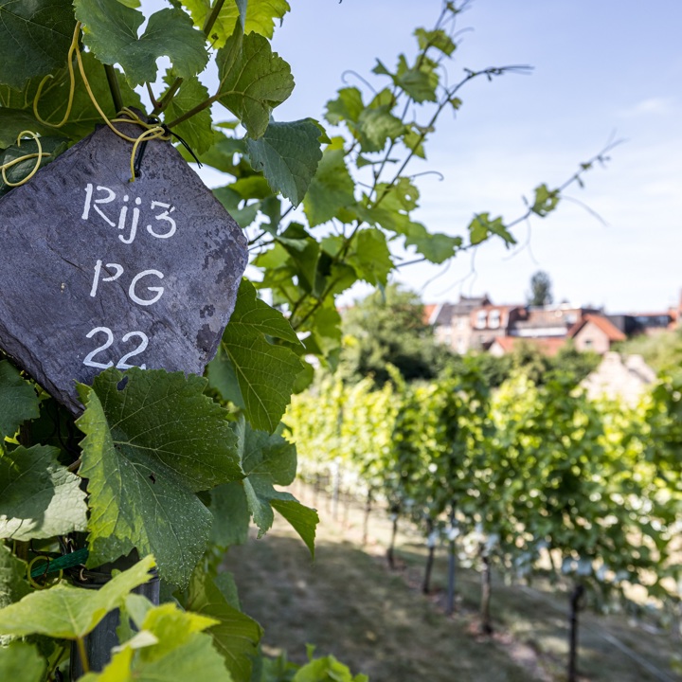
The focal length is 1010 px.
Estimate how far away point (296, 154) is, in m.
1.106
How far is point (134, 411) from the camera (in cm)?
108.8
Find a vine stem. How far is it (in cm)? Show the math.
Pixel: (391, 184)
Opposite edges: (293, 326), (488, 68)
Size in the image = √((488 − 293)² + (326 − 68)²) = 323 px
Actual size ≈ 38.0 cm
Distance from the camera = focal length × actual size ÷ size in the image = 1010 × 38.0 ÷ 323 = 118.8 cm
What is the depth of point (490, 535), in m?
1.665
